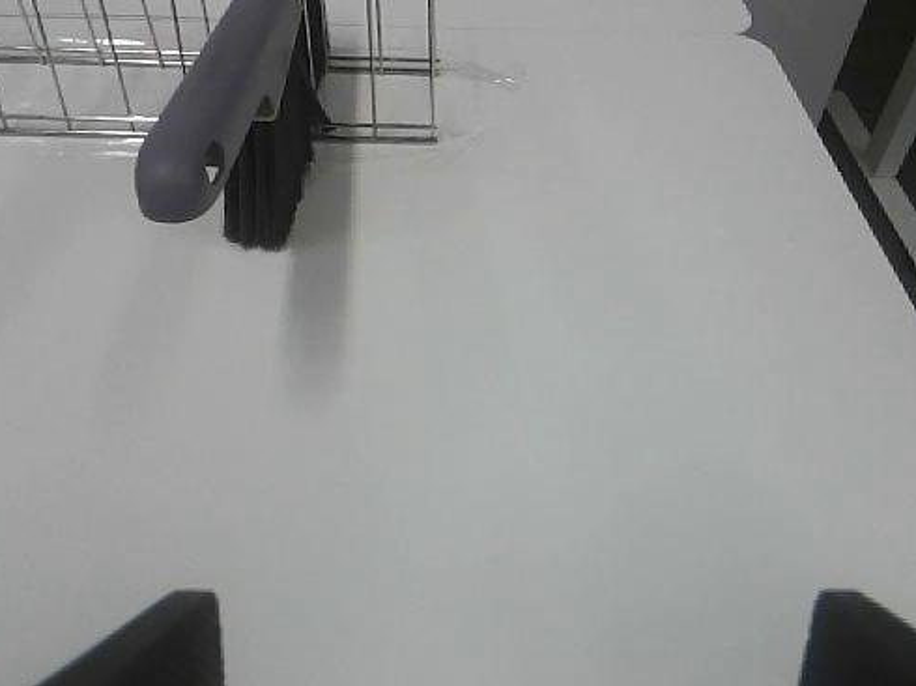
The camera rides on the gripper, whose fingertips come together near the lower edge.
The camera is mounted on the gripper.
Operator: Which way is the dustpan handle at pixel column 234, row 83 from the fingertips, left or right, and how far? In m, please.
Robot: left by 0.109 meters
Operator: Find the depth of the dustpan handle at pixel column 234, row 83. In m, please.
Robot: approx. 0.391 meters
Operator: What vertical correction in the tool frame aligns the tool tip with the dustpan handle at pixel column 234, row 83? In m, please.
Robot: up by 0.062 meters
